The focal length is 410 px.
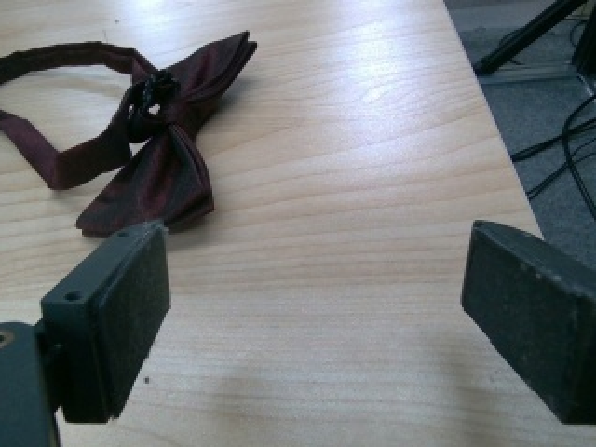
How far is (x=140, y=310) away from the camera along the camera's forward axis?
80 millimetres

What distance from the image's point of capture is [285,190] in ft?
0.53

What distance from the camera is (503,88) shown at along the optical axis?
1193mm

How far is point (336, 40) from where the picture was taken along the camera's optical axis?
9.06 inches

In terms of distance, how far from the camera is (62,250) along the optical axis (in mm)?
157

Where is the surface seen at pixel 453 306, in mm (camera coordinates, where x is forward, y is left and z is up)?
(125, -47, -25)

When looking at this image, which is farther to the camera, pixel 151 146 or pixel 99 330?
pixel 151 146

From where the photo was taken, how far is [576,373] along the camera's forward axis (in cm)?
6.7

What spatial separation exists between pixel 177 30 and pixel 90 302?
25.4 centimetres

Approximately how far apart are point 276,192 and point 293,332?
0.195 feet

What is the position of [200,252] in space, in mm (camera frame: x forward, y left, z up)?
(149, 36, -11)

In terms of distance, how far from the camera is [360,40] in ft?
0.74

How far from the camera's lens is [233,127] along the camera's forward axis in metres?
0.19

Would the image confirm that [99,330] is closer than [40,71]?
Yes

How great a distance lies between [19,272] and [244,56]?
0.14m

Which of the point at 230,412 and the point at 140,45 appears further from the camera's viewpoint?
the point at 140,45

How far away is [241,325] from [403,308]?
5.1cm
